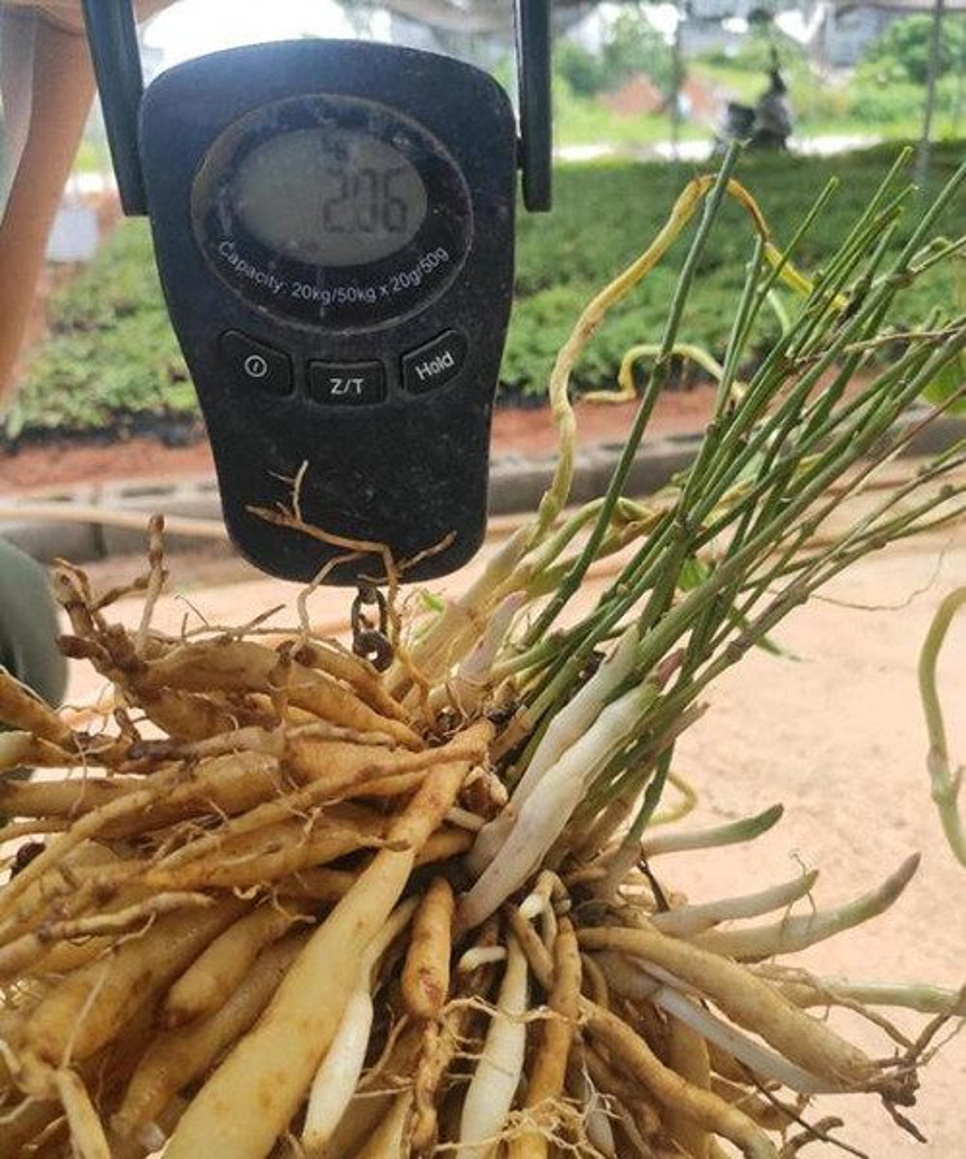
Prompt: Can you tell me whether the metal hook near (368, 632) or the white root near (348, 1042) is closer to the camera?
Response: The white root

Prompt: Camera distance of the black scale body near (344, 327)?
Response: 41.0 cm

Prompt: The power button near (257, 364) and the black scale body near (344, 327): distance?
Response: 1.8 cm

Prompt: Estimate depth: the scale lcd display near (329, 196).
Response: 40.2 cm

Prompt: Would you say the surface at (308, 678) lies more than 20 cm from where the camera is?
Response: Yep

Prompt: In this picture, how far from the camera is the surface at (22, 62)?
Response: 59.7 cm

